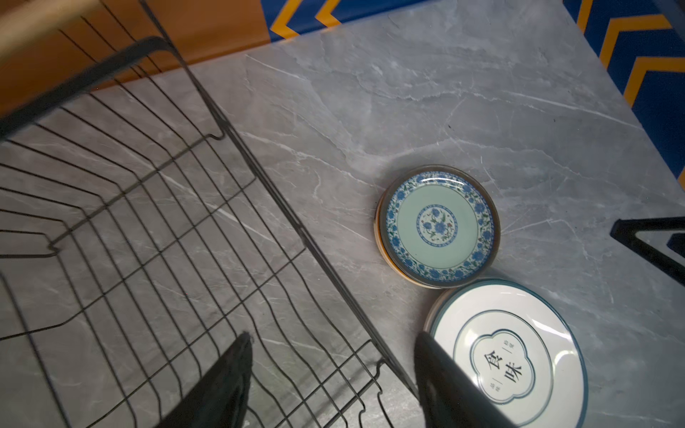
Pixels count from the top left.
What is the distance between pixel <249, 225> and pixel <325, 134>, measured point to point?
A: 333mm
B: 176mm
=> B
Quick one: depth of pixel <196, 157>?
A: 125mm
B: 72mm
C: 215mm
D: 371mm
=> D
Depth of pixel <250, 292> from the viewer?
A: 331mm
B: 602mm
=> A
